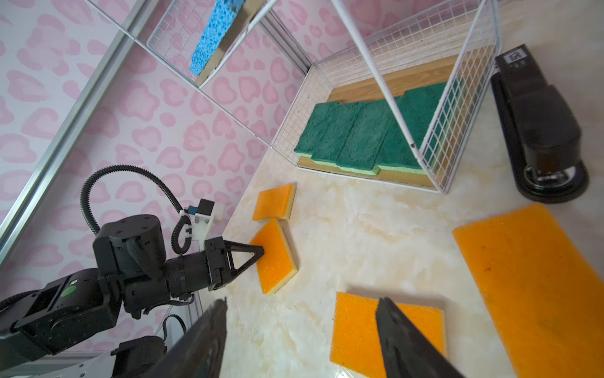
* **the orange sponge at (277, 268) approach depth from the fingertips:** 8 inches
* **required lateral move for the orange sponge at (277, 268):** Left
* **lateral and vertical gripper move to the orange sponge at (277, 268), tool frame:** Left: 1 inch and down: 8 inches
